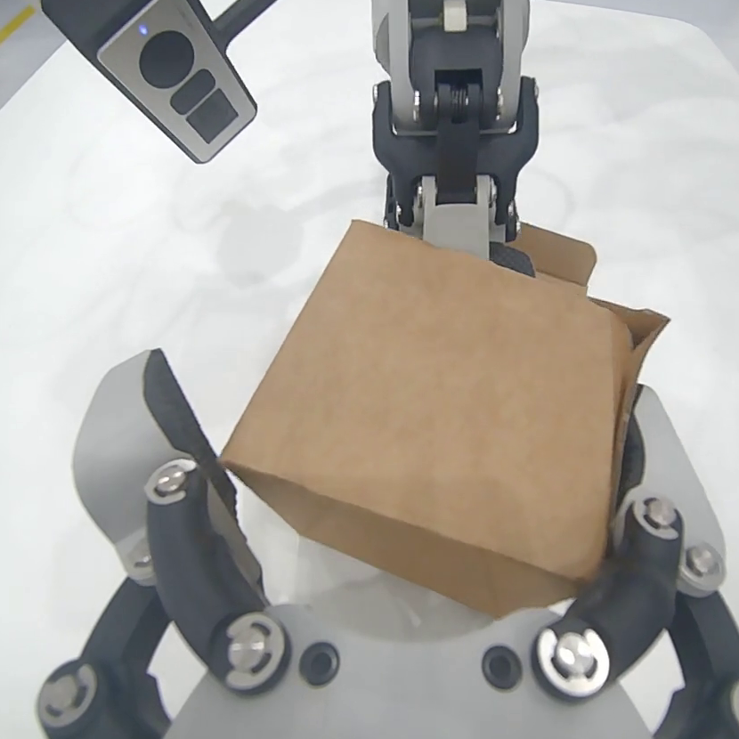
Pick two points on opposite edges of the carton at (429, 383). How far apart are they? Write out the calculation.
True size ≈ 8.3 cm
Endpoints: (293, 325), (613, 463)
Apparent size = √((613 - 293)² + (463 - 325)²) = 348 px
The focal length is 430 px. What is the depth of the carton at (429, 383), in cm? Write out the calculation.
Distance = focal length × true size / apparent size = 430 × 8.3 / 348 = 10.3 cm
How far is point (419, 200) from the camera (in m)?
0.129
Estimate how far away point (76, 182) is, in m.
0.247
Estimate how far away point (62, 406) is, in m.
0.176
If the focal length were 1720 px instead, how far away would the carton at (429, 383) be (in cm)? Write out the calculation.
Distance = focal length × true size / apparent size = 1720 × 8.3 / 348 = 41.0 cm
